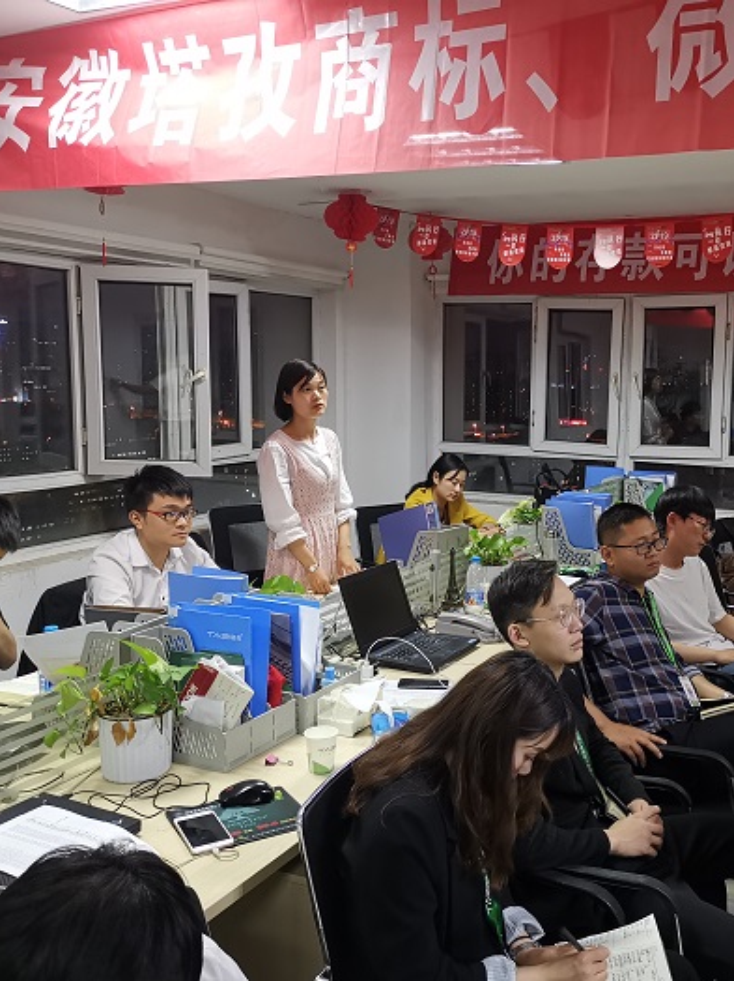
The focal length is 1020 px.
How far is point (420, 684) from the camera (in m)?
2.763
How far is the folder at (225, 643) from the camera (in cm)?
227.7
